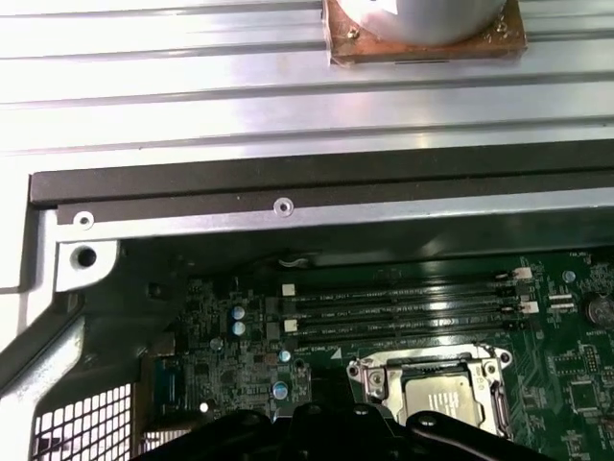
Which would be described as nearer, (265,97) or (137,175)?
(137,175)

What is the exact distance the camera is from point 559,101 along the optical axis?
0.296 m

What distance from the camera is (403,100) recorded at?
295 millimetres

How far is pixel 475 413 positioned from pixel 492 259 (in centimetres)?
9.4

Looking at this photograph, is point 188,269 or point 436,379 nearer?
point 188,269

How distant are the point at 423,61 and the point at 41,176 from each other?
0.289 metres

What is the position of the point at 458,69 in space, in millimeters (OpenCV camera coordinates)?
(121, -133, 302)

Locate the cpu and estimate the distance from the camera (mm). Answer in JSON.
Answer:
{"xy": [448, 400], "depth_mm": 219}

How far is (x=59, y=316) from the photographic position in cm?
9.8

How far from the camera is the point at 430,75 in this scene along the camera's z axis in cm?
30.0

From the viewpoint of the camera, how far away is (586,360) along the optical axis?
9.21 inches

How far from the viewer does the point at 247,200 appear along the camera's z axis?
9.6cm

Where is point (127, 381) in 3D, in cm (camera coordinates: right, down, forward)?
(-8.9, 7.2, 18.6)

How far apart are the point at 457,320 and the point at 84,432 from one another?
203 millimetres

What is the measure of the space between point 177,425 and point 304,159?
0.171 metres

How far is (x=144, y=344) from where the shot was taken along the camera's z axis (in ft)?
0.532

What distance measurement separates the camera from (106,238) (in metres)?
0.094
